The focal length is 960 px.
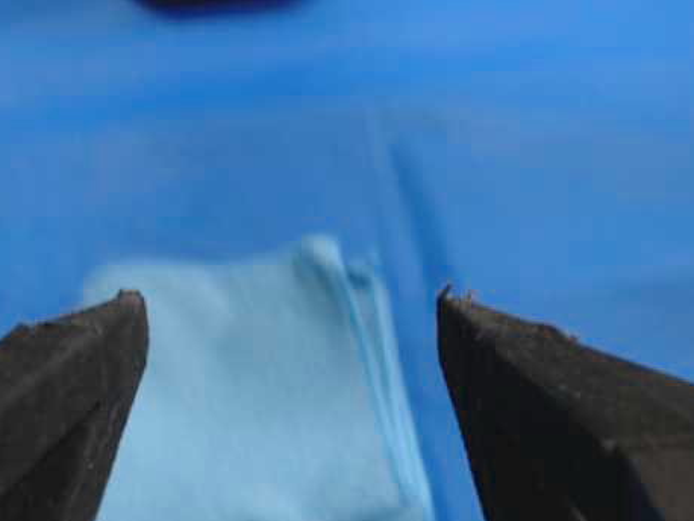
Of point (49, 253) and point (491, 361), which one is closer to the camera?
point (491, 361)

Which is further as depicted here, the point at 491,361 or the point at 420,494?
the point at 420,494

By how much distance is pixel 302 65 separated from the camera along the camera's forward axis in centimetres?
61.1

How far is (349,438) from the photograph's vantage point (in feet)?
1.356

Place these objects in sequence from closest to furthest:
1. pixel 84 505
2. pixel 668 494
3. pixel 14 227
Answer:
pixel 668 494 < pixel 84 505 < pixel 14 227

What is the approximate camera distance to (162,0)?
666mm

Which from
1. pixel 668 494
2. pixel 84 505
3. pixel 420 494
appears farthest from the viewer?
pixel 420 494

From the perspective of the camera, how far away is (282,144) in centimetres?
55.9

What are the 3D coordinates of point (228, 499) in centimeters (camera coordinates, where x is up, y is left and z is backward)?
(-9.8, 4.9, -39.3)

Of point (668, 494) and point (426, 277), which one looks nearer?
point (668, 494)

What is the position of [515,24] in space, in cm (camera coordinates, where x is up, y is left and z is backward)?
(15.1, -10.8, -62.8)

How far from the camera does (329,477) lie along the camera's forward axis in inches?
15.71

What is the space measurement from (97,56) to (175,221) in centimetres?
17.4

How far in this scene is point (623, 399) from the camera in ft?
0.357

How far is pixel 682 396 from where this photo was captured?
11.0 cm

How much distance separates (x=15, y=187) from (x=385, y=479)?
288 mm

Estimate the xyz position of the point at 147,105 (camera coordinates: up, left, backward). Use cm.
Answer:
(9.6, 12.3, -59.3)

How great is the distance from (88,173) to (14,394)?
0.465 m

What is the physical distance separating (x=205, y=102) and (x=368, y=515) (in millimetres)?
303

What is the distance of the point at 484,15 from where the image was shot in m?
0.636

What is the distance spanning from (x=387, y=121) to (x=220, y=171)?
0.102 m

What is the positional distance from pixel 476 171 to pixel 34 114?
27.6 centimetres

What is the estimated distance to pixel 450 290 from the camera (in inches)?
18.24
